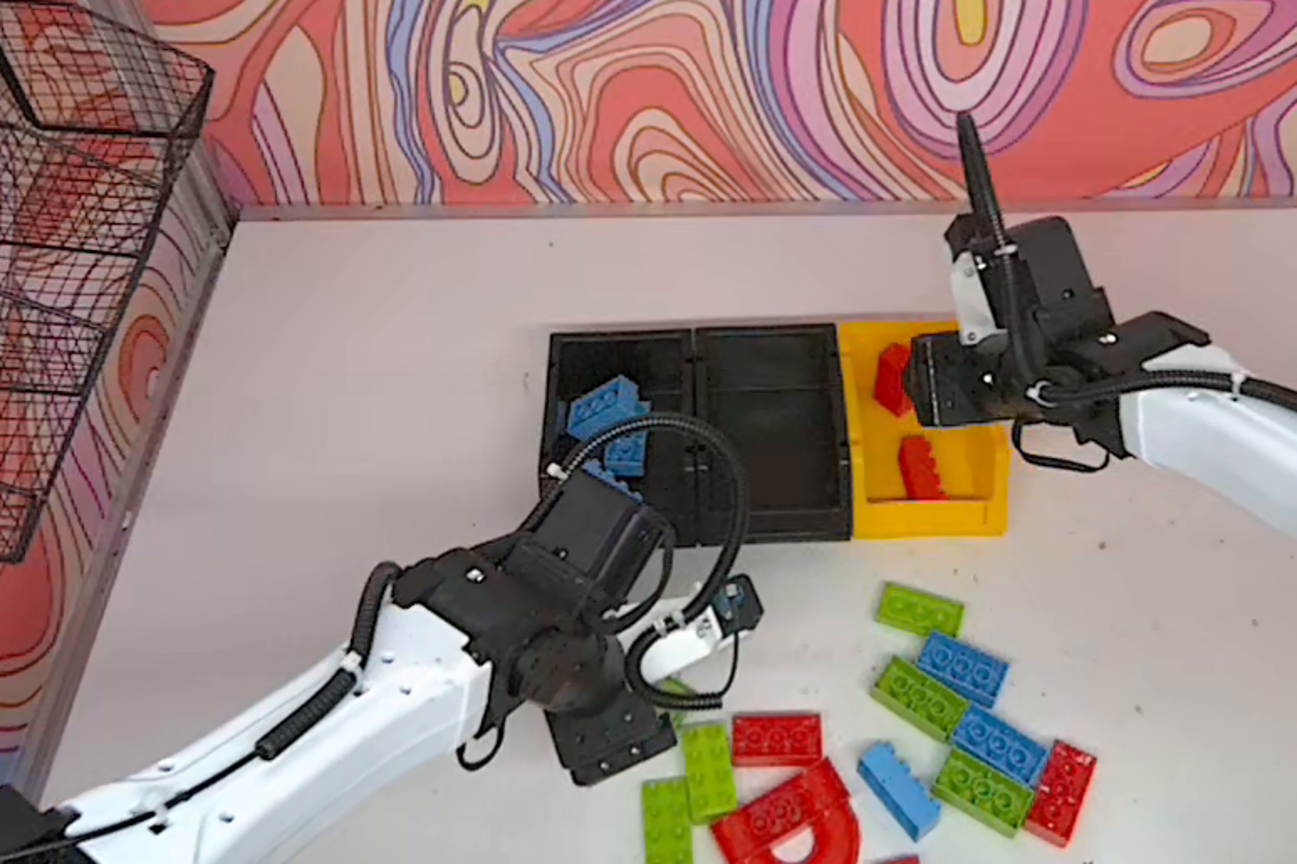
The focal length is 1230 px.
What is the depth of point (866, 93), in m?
1.197
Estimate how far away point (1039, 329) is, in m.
0.744
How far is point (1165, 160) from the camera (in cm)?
125.6
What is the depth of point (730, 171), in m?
1.259
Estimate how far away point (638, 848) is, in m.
0.840
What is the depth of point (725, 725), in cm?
88.2
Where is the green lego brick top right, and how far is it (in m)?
(938, 618), 0.948 m
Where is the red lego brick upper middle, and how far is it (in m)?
(918, 467), 1.016 m
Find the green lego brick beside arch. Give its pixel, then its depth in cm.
(710, 747), 86.8 cm
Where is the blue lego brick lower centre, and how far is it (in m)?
(1010, 752), 0.866 m
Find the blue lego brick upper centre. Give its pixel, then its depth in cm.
(982, 675), 90.8 cm
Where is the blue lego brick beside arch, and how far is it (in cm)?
(898, 787), 84.6 cm
